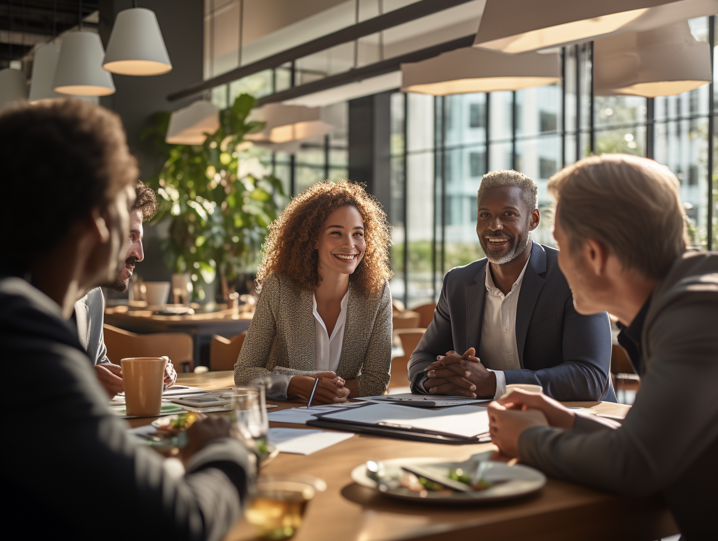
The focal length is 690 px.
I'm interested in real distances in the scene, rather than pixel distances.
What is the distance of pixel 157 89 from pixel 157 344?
5.99 m

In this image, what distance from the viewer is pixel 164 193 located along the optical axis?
8.32m

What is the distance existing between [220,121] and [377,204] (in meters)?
5.46

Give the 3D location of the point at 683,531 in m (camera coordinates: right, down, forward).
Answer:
(0.58, 0.47, 1.22)

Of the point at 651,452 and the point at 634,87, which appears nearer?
the point at 651,452

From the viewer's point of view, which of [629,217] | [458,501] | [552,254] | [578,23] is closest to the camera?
[458,501]

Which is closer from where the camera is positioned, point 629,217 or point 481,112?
point 629,217

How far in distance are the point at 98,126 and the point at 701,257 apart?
44.1 inches

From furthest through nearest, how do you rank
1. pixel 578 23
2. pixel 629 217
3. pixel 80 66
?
1. pixel 80 66
2. pixel 578 23
3. pixel 629 217

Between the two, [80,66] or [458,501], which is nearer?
[458,501]

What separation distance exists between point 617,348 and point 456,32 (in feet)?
20.0

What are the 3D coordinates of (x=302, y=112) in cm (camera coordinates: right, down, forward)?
(-52, -146, 631)

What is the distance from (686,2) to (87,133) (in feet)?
5.61

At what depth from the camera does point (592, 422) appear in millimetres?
1443

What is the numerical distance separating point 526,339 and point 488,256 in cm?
38

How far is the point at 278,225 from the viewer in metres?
2.99

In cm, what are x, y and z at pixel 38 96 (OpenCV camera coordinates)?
(-249, -135, 532)

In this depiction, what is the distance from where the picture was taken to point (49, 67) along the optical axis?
5.32 metres

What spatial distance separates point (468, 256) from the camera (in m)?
10.2

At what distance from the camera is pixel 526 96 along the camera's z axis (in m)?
9.65

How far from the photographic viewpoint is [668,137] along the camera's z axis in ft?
25.1

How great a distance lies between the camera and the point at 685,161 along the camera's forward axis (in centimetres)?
758

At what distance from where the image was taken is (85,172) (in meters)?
0.93
